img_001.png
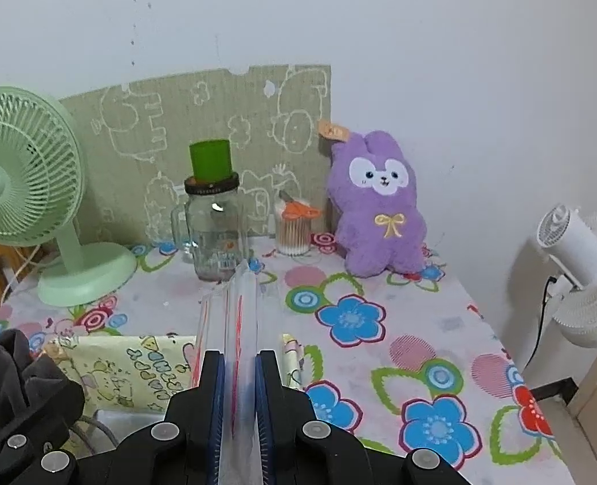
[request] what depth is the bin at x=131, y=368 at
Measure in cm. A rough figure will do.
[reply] 23 cm
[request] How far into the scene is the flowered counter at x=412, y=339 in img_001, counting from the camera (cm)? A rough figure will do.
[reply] 37 cm
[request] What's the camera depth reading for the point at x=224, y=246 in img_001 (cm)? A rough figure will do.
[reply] 45 cm
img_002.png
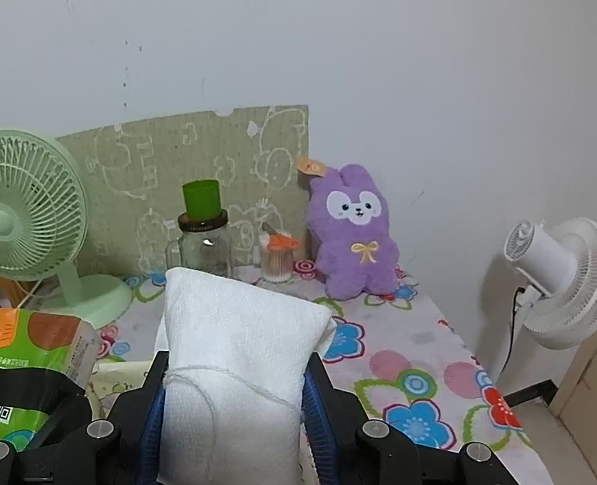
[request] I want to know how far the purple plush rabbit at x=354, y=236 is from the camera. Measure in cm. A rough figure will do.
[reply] 53 cm
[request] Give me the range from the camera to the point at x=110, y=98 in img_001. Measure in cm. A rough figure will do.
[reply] 47 cm
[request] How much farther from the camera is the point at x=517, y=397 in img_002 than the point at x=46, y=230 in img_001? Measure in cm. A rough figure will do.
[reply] 72 cm
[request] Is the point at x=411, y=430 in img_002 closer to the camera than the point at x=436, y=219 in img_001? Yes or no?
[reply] yes
